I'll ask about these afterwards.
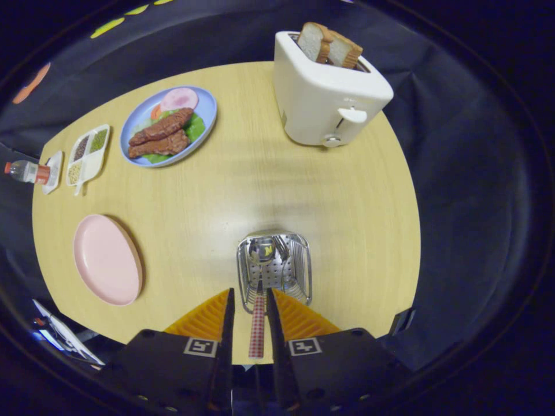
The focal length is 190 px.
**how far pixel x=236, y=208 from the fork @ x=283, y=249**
10.4 cm

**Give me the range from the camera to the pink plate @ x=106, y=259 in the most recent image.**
24.3 cm

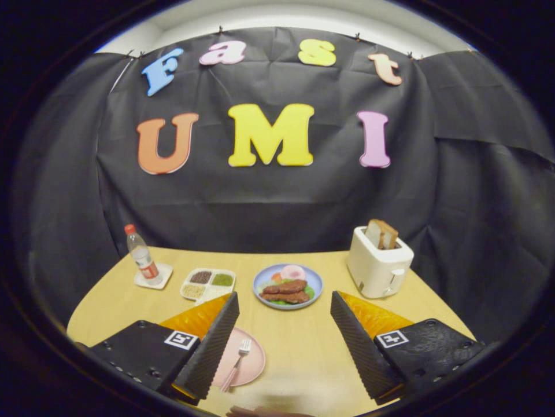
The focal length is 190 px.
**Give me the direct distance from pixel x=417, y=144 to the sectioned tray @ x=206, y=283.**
108.4 cm

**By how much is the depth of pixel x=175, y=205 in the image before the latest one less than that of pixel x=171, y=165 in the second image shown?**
41.4 cm

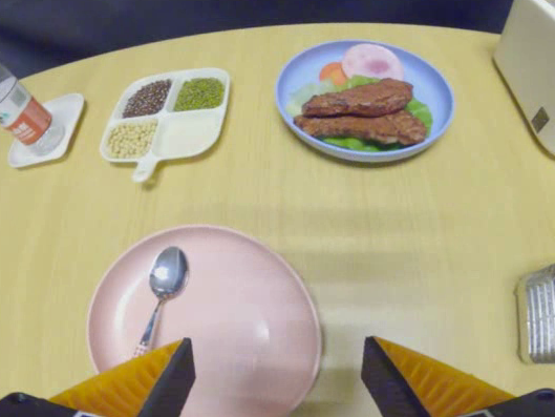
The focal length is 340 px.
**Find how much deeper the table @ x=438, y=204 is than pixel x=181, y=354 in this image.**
18.6 cm

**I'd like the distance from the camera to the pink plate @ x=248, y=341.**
26.7 cm

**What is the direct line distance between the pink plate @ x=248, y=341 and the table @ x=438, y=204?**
23.3 cm

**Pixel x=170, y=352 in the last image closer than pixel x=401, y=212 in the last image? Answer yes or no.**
yes

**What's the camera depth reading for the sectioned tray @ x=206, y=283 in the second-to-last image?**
49.9 cm

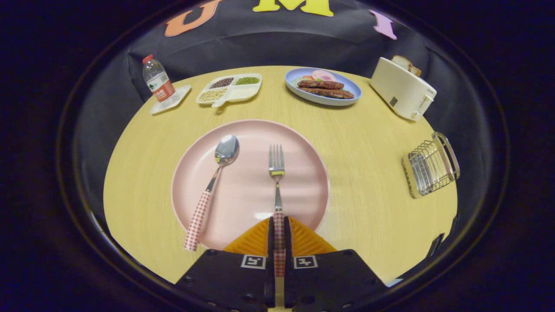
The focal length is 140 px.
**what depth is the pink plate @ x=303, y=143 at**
19.2 cm

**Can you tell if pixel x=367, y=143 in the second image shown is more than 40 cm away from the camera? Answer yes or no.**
yes

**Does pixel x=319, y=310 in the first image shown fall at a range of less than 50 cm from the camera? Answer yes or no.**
yes

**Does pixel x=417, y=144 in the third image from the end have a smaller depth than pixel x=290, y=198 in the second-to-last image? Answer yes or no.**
no

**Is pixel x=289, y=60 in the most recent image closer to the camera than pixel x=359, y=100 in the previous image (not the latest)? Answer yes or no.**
no

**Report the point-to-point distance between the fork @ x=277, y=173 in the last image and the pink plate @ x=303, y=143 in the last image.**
6.0 cm

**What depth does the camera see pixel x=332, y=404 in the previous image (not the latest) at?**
23.7 cm

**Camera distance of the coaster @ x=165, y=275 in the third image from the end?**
51.9 cm

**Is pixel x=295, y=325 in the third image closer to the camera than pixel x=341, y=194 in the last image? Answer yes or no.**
no

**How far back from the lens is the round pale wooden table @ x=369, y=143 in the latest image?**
23.7 cm

